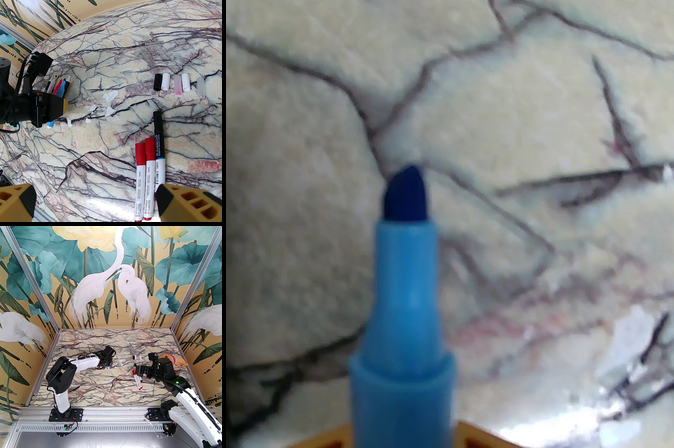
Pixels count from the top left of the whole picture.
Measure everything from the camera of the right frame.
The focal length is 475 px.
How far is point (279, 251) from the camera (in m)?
0.11
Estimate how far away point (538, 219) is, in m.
0.12
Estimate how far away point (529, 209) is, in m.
0.12
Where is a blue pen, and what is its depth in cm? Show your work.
Pixel: (405, 298)
Edges: (349, 374), (454, 374)
Size in the image = 454 - 349 = 105 px
Physical size ≈ 1.3 cm
Distance = focal length × physical size / size in the image = 475 × 1.3 / 105 = 5.9 cm
